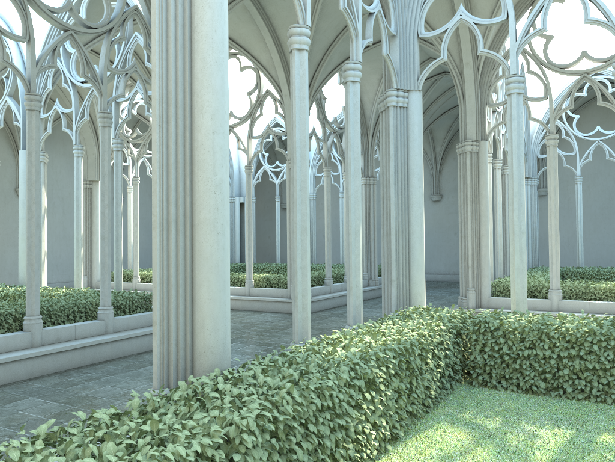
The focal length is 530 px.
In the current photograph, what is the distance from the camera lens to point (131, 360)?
847 centimetres

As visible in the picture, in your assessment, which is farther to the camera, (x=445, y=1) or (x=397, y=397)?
(x=445, y=1)

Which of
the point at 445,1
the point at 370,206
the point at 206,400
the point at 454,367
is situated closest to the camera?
the point at 206,400

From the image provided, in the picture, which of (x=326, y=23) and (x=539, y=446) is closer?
(x=539, y=446)

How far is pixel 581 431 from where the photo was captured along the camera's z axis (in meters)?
4.86

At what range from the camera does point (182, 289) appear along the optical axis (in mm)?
3836

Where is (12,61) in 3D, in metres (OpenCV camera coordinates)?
(-7.25, -4.17, 13.08)

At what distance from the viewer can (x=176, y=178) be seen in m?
3.85

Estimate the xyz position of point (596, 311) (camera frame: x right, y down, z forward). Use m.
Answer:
(5.81, 1.62, 10.71)

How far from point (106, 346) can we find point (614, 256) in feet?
66.9

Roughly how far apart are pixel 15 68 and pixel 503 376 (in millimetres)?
7856

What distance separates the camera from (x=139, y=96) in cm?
2050

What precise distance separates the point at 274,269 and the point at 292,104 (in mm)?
18323

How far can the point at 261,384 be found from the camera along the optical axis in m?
3.43

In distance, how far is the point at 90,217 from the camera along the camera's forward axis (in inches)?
727

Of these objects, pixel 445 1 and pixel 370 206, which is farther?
pixel 370 206

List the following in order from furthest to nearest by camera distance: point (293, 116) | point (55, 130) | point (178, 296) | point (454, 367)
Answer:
1. point (55, 130)
2. point (454, 367)
3. point (293, 116)
4. point (178, 296)

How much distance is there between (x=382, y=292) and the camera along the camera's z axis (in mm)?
8147

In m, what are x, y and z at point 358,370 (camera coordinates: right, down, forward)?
(0.39, 1.05, 4.03)

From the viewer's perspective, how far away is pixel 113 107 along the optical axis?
11.2 meters

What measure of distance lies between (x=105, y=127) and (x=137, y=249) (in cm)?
912

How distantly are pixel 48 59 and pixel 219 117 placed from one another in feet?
34.6

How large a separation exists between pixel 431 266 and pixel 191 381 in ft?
74.9
